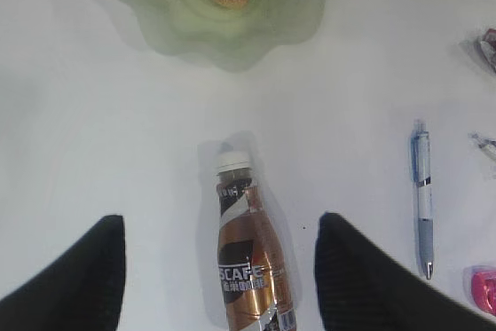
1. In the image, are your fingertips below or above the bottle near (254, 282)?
above
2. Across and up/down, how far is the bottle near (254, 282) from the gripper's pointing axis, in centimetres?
3.1 centimetres to the right, then 17.2 centimetres down
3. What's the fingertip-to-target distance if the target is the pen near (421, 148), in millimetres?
364 millimetres
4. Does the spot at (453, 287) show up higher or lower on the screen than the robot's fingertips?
lower
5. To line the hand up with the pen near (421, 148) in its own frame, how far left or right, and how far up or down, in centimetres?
19.8 centimetres to the right, then 9.6 centimetres down
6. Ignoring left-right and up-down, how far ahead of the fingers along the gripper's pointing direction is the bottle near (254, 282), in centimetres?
18.8 centimetres
